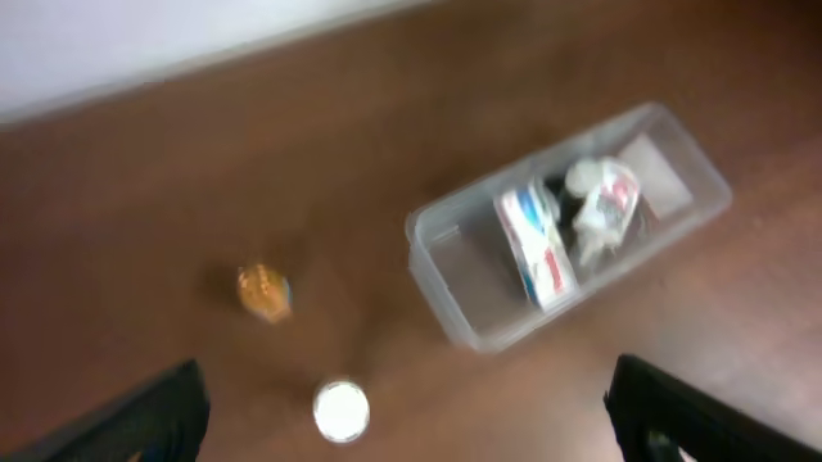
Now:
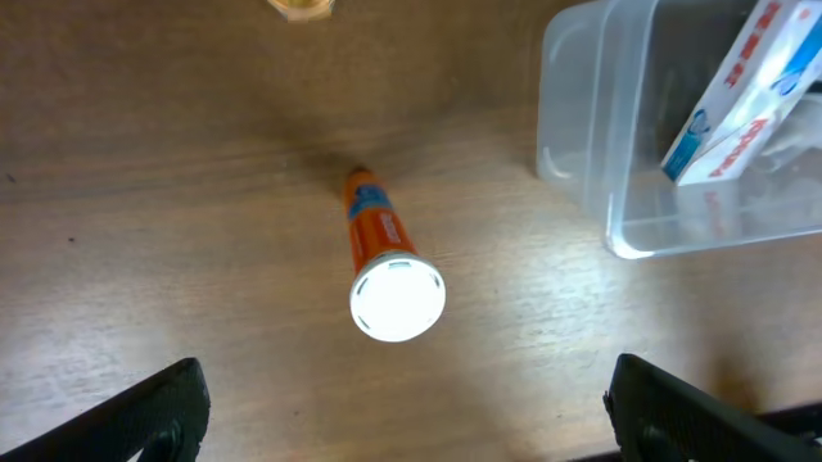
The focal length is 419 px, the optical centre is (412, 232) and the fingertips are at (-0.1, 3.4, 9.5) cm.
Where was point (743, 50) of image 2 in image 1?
[504, 223]
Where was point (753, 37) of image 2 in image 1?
[502, 215]
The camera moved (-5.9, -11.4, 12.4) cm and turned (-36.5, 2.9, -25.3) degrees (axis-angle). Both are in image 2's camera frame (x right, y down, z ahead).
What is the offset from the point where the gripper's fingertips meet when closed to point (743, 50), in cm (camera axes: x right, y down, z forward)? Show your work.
In image 1: (504, 223)
Lens distortion: small
Corrected for the turn = (504, 223) rotated by (36.5, -2.9, 25.3) degrees = (561, -28)
Shift in x = 561 - 743 = -182 px
Pixels from centre = 561 - 412 = 149 px
Depth = (focal length * move right - pixels from centre * move ahead) / shift = (419 * (-5.9) - 149 * 12.4) / (-182) = (-2472.1 - 1847.6) / (-182) = -4319.7 / (-182) = 23.7 cm
Right of the camera ~ 19.0 cm
Down from the camera ~ -10.4 cm
Offset = (right, down, depth) - fingertips = (19.0, -10.4, 23.7) - (-0.1, 3.4, 9.5) = (19.1, -13.8, 14.2) cm
Is that point where the fingertips would close? no
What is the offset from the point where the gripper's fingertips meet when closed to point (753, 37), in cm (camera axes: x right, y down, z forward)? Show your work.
In image 1: (502, 215)
Lens distortion: small
Corrected for the turn = (502, 215) rotated by (36.5, -2.9, 25.3) degrees = (565, -39)
Shift in x = 565 - 753 = -188 px
Pixels from centre = 565 - 412 = 153 px
Depth = (focal length * move right - pixels from centre * move ahead) / shift = (419 * (-5.9) - 153 * 12.4) / (-188) = (-2472.1 - 1897.2) / (-188) = -4369.3 / (-188) = 23.2 cm
Right of the camera ~ 19.2 cm
Down from the camera ~ -10.9 cm
Offset = (right, down, depth) - fingertips = (19.2, -10.9, 23.2) - (-0.1, 3.4, 9.5) = (19.3, -14.3, 13.7) cm
Is that point where the fingertips would close? no
